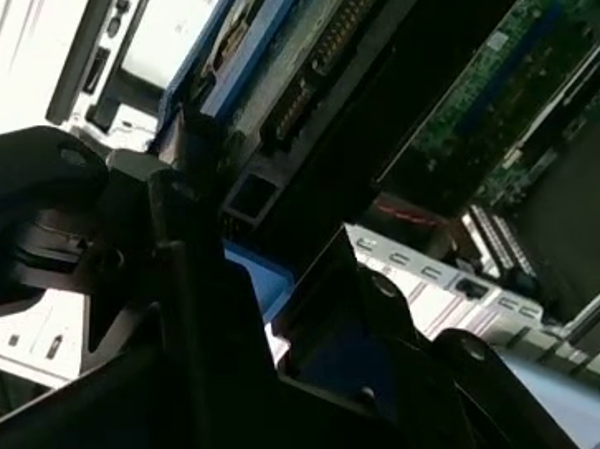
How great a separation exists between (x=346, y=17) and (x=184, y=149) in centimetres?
4.5

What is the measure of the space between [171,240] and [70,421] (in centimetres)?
3.7

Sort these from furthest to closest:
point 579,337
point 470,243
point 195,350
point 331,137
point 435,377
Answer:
point 470,243 → point 579,337 → point 331,137 → point 435,377 → point 195,350

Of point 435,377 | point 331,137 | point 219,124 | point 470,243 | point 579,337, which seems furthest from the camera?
point 470,243

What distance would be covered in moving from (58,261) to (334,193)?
54mm

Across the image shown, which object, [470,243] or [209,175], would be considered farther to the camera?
[470,243]

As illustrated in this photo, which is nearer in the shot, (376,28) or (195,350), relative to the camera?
(195,350)

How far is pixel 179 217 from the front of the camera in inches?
4.22

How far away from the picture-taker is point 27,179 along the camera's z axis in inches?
3.77

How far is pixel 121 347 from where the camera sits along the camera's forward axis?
0.316 feet

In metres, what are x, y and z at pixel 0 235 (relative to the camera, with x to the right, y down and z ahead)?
(-0.047, 0.002, 0.098)

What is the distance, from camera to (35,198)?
96 mm

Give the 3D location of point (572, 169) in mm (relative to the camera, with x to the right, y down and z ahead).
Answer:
(199, -41, 513)

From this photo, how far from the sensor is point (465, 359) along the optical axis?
4.88 inches

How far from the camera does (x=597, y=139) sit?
1.640 ft

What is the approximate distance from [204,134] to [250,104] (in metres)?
0.014

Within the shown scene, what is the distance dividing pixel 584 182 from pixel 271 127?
1.361 feet

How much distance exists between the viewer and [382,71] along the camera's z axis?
11.8 centimetres

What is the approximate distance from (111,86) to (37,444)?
0.279m

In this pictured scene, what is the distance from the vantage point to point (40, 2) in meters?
0.452

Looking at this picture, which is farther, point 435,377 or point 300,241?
point 300,241

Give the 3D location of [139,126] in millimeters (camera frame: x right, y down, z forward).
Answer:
(-82, -50, 328)

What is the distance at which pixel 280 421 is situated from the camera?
78mm
